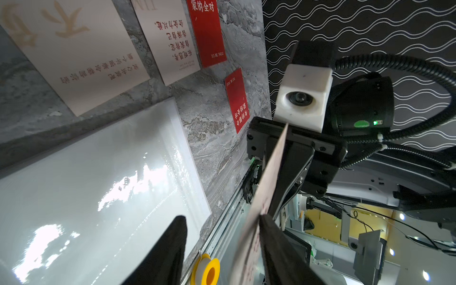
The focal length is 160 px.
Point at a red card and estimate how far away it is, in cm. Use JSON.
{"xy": [235, 80], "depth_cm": 41.1}
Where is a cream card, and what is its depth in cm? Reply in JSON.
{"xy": [72, 37], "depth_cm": 14.8}
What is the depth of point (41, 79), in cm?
13.3
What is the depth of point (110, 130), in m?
0.16
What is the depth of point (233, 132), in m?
0.41
